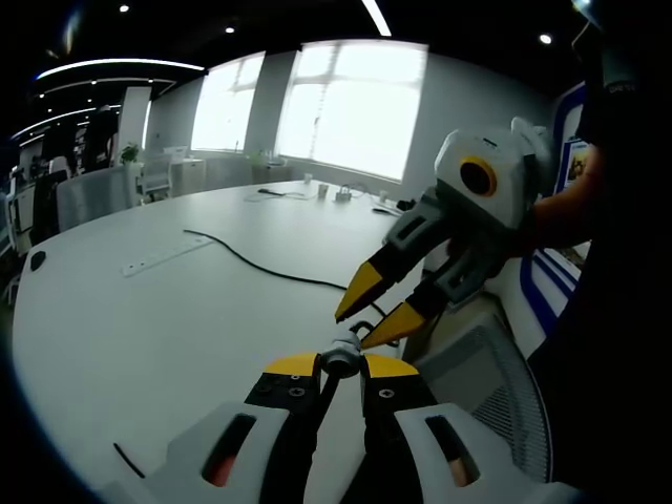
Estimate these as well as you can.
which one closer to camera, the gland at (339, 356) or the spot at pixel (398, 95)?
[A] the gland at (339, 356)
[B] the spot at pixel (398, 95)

A

